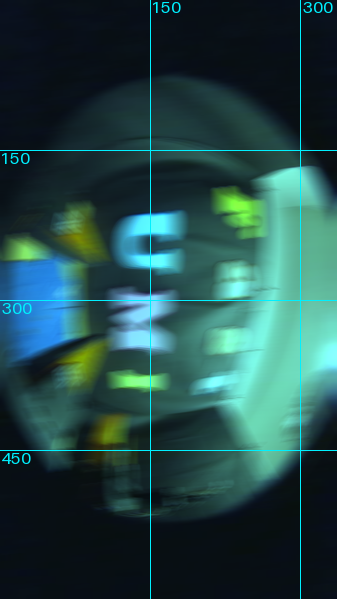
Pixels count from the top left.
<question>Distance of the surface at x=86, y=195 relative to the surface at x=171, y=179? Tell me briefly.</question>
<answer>57.9 centimetres</answer>
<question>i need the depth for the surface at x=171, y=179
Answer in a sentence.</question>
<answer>I'd estimate 64.3 centimetres.</answer>
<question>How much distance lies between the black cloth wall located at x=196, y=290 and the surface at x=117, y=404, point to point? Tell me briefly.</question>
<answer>99.2 centimetres</answer>
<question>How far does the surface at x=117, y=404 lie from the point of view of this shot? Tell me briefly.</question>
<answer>Depth: 83.4 centimetres.</answer>
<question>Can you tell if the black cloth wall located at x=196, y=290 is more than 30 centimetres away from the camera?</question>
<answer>Yes</answer>
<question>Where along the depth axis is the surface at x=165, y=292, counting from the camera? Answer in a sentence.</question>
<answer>The depth is 74.2 centimetres.</answer>
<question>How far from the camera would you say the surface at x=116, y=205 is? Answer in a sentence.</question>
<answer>It's roughly 65.6 centimetres from the lens.</answer>
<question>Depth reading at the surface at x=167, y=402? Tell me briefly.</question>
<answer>85.1 centimetres from the camera.</answer>
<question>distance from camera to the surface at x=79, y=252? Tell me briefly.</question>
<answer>About 9.4 centimetres.</answer>
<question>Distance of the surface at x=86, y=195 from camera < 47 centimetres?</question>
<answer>No</answer>
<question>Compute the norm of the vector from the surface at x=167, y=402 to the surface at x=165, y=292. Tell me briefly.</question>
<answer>Close to 74.6 centimetres.</answer>
